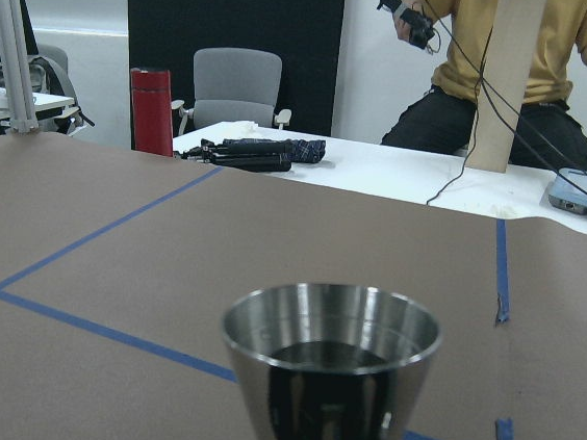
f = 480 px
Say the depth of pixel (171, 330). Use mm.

370 mm

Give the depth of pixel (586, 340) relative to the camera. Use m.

0.394 m

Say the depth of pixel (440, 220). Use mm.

605 mm

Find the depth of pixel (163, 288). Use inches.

16.7 in

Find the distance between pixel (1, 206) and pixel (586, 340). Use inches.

24.3 in

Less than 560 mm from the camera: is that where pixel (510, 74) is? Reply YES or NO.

NO

